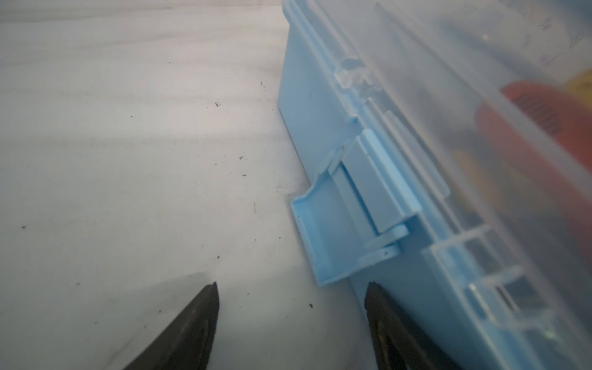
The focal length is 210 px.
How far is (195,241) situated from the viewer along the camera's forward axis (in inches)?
4.37

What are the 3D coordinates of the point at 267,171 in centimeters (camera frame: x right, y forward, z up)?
(-1.8, 14.3, 0.5)

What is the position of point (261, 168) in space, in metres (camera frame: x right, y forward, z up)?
(-0.022, 0.143, 0.008)

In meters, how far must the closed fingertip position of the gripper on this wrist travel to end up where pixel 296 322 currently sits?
0.018

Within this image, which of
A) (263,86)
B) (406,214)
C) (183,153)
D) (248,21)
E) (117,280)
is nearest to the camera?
(406,214)

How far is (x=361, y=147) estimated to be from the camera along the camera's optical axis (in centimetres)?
7.2

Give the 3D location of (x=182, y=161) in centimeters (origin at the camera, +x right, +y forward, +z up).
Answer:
(-7.0, 13.2, 1.1)

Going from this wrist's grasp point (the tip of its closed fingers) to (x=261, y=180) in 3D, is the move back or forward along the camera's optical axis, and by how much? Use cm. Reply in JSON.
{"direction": "forward", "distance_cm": 4.5}

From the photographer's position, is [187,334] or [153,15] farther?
[153,15]

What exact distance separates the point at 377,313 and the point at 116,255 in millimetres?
121

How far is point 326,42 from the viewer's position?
9.8 centimetres

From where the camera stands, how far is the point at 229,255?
0.367ft

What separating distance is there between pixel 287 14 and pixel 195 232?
129 mm

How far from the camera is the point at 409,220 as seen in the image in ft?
0.216

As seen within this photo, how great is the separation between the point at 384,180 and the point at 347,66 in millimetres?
50

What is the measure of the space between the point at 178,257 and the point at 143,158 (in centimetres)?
6.3

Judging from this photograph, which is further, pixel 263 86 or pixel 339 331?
pixel 263 86

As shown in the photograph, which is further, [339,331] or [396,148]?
[339,331]

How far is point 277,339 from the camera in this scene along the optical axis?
0.098 meters

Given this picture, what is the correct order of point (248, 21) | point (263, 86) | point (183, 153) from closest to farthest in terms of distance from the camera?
point (183, 153) → point (263, 86) → point (248, 21)

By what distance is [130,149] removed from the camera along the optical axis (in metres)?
0.128

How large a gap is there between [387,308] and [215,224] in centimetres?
9.1

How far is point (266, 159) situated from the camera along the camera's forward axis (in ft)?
0.488

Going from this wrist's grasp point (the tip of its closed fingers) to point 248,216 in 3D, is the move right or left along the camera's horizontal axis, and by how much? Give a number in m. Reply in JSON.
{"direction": "left", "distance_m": 0.026}

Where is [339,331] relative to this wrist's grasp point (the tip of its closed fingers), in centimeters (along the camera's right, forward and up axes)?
(2.5, 1.2, -2.1)

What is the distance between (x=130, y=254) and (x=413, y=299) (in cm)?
12.5

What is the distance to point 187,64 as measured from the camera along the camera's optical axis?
0.180 m
